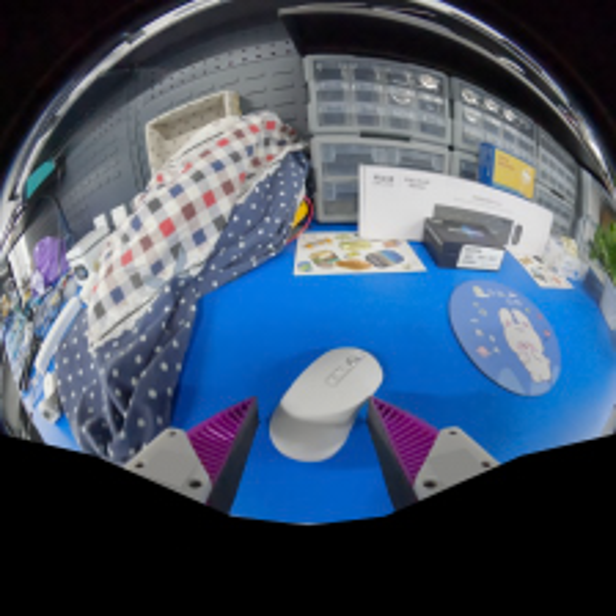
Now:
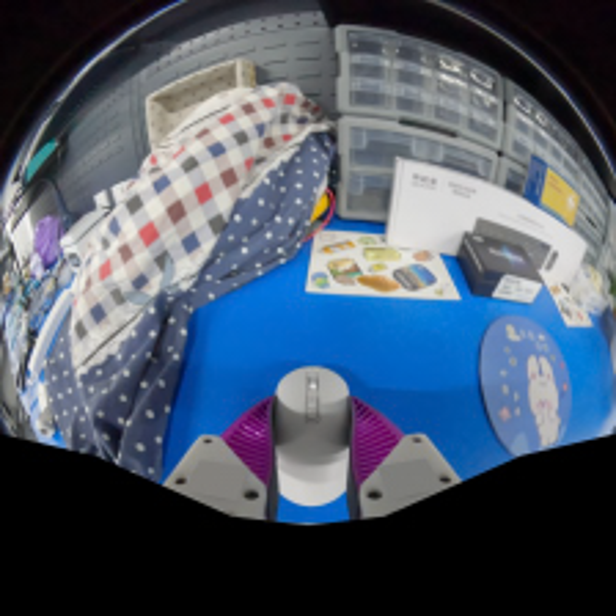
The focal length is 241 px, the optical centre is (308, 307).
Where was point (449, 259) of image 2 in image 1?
[416, 244]
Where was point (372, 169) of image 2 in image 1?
[342, 177]
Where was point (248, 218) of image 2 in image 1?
[244, 219]
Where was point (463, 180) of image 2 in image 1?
[416, 174]
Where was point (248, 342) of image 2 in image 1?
[248, 313]
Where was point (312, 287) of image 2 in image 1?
[298, 271]
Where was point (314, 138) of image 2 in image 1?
[292, 156]
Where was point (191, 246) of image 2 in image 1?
[199, 239]
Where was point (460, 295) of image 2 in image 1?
[427, 268]
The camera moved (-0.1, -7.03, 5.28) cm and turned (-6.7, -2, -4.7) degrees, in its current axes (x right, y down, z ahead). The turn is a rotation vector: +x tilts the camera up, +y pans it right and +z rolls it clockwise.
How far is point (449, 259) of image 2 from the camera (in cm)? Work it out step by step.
In image 1: (416, 244)
Lens distortion: too large to triangulate
Estimated depth ≈ 33.7 cm
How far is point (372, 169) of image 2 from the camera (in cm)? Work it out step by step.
In image 1: (342, 177)
Lens distortion: too large to triangulate
Estimated depth ≈ 32.5 cm
